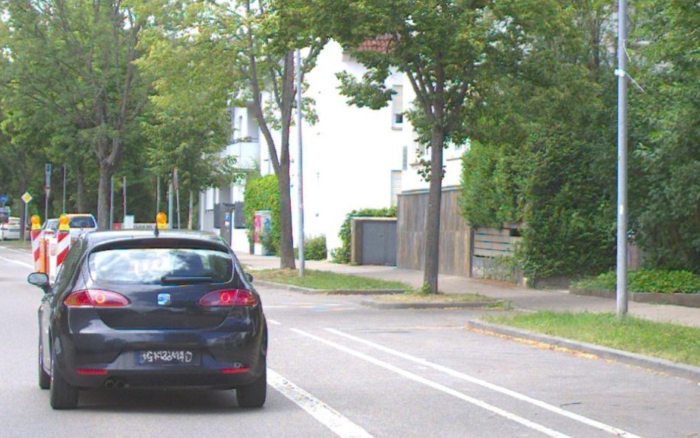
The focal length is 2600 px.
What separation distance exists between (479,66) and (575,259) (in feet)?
31.4

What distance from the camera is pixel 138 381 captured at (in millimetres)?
19460

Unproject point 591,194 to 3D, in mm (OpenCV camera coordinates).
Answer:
(4843, -499, 52258)

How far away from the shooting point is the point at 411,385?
2475 cm

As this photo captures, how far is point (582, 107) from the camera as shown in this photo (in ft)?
147

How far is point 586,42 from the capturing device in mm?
52601

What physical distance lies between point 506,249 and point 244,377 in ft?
124

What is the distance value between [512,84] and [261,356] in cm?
2792

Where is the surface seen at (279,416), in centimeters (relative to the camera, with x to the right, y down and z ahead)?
(-55, 151, 2006)

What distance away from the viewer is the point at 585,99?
146 feet

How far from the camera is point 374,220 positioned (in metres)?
79.8

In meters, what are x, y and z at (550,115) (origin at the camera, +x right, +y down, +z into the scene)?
(3.46, -1.77, 44.74)

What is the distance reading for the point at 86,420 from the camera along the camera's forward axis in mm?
19900

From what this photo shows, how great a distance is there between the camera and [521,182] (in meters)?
53.7

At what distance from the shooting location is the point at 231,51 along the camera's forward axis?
64717 millimetres
